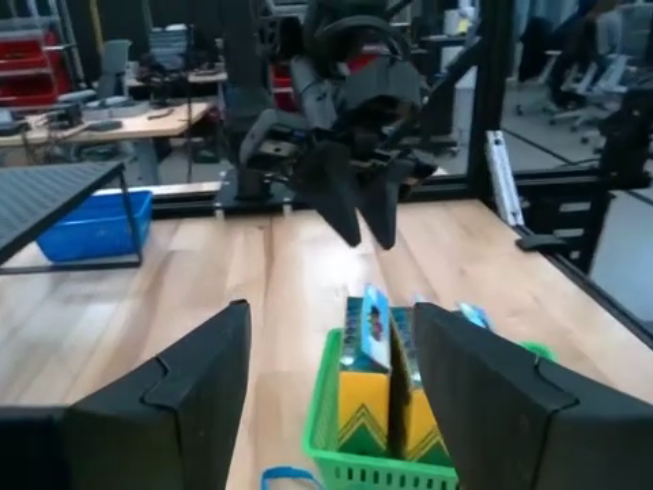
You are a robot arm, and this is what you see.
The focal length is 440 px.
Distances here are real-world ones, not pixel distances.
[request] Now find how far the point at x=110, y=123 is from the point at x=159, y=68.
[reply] 20.6 in.
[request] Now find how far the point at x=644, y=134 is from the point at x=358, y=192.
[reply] 22.3 in.
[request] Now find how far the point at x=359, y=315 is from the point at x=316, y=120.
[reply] 7.4 in.
